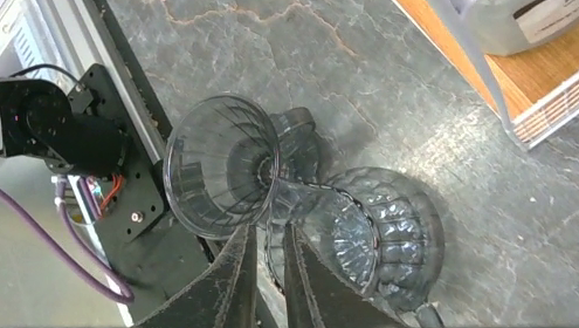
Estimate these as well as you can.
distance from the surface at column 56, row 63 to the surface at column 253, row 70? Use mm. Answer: approx. 290 millimetres
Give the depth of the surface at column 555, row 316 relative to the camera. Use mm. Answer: approx. 317 millimetres
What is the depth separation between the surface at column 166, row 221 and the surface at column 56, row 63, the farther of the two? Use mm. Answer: approx. 113 millimetres
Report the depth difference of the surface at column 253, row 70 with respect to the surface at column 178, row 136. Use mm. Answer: approx. 66 millimetres
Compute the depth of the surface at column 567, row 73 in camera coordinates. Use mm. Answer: approx. 317 millimetres
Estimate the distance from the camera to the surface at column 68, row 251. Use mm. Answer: approx. 556 millimetres
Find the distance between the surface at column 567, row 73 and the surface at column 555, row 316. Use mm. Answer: approx. 153 millimetres
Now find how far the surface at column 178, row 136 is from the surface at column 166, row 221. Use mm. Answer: approx. 130 millimetres
